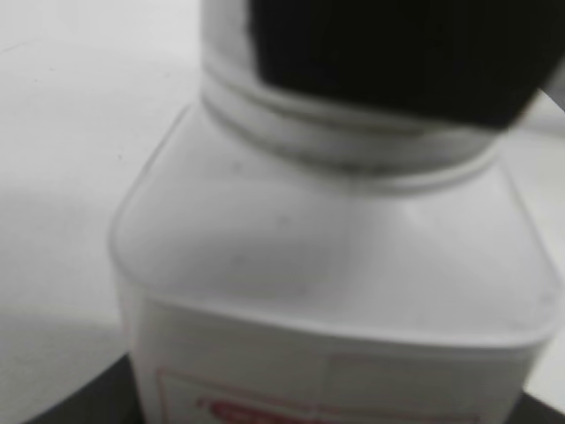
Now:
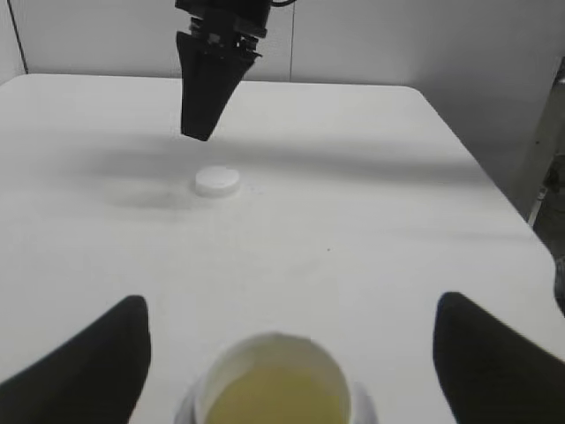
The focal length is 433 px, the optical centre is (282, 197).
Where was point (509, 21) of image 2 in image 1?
out of view
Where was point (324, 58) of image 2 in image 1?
out of view
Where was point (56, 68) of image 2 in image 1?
out of view
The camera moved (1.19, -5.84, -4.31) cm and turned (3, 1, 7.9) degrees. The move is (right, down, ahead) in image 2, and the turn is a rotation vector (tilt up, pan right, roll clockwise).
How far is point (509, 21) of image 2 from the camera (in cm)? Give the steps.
Same point in image 1: out of view, so can't triangulate
Depth by eye: about 69.3 cm
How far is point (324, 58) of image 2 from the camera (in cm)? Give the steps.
Same point in image 1: out of view, so can't triangulate
Depth by eye: about 72.4 cm
